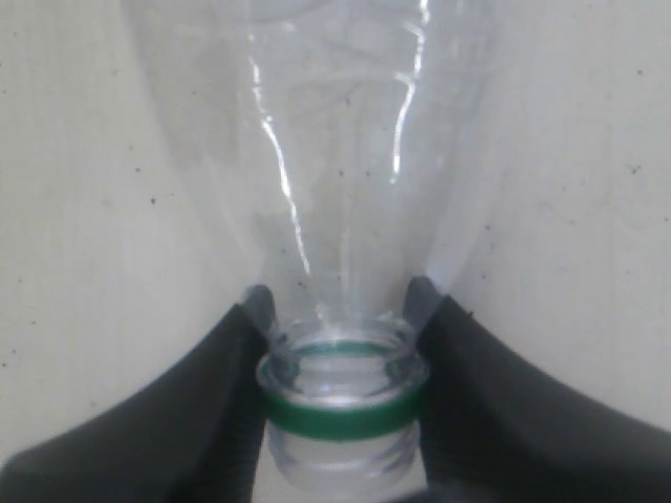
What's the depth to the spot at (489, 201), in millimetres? It's roughly 127 mm from the lens.
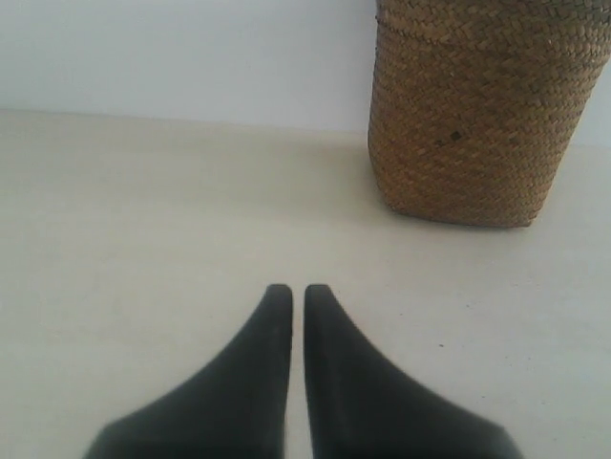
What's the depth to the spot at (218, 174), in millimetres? It's roughly 564 mm from the lens.
